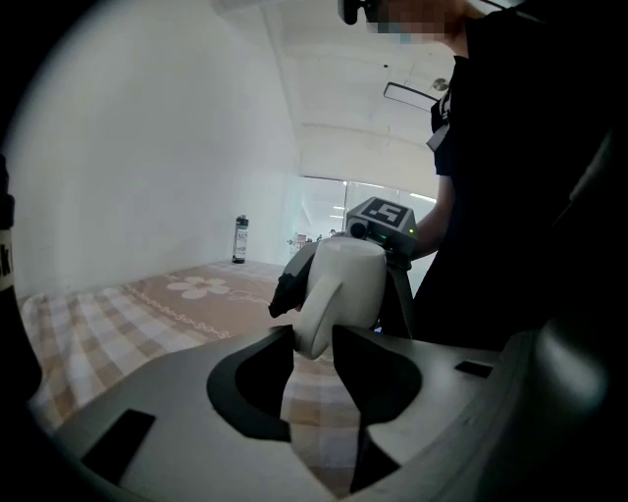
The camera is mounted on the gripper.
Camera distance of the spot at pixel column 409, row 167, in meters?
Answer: 2.10
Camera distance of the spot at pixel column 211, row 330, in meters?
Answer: 0.20
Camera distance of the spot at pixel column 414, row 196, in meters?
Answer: 2.23
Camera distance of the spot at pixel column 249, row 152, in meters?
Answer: 0.79
